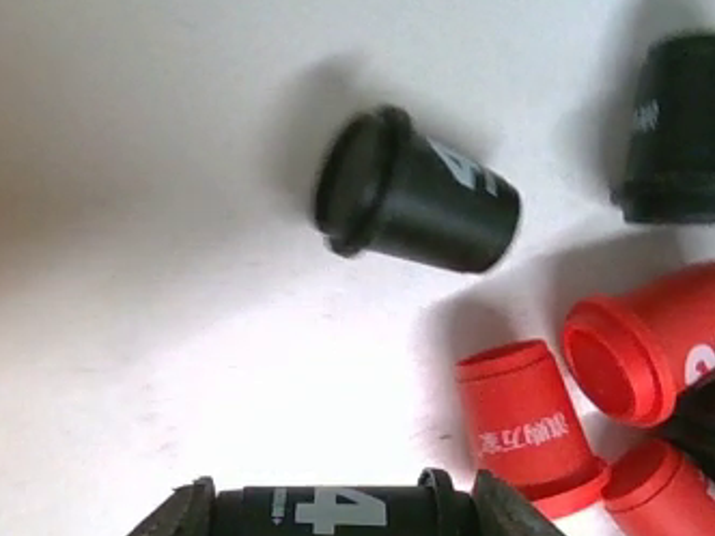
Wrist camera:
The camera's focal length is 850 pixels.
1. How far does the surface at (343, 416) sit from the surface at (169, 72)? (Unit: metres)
It's about 0.099 m.
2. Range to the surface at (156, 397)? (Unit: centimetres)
Roughly 21.7 cm.
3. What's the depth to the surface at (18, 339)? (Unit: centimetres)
21.0 cm, roughly.
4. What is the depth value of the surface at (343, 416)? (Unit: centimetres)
I'd estimate 22.6 cm.
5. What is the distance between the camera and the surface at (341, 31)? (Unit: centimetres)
It's about 21.4 cm away.
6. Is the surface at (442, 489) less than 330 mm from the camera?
Yes
